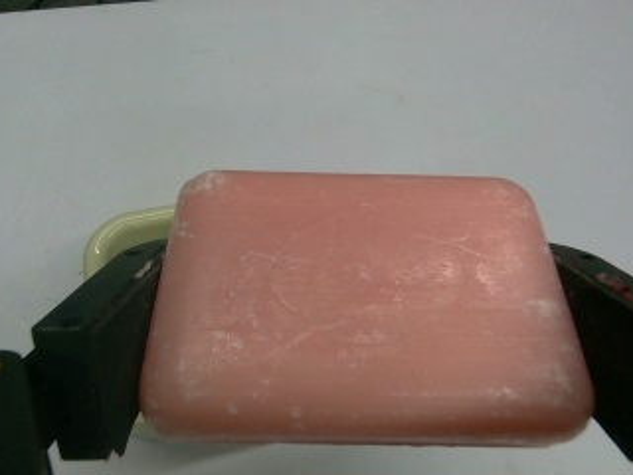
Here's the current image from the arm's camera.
If I'm looking through this camera, how far away is the pink soap bar? A rough figure will do.
70 mm from the camera.
How wide does the pink soap bar measure? A rough figure will do.
Somewhere near 48 mm.
What's the biggest dimension of the pink soap bar? A rough figure will do.
Around 71 mm, longest side.
